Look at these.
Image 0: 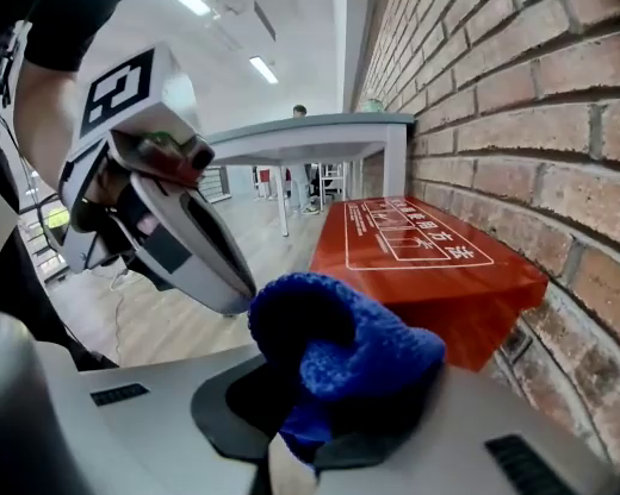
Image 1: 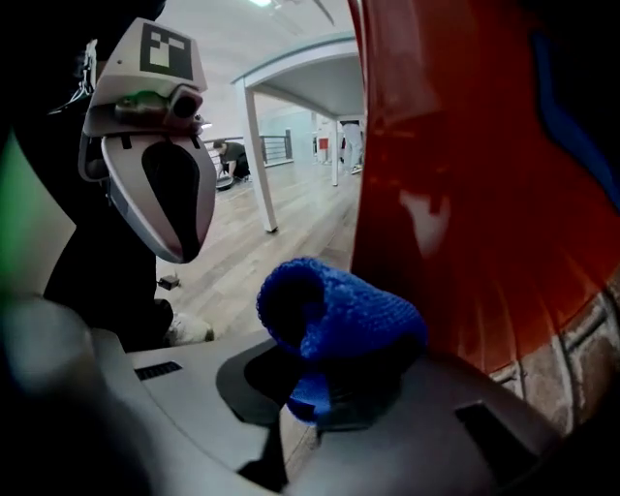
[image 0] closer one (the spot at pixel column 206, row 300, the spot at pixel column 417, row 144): the spot at pixel column 206, row 300
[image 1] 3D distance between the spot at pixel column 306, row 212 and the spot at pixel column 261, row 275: 57.3 cm
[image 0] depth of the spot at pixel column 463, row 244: 14.3 cm
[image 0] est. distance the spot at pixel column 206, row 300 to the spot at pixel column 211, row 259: 2.6 cm
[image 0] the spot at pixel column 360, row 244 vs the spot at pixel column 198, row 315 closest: the spot at pixel column 360, row 244
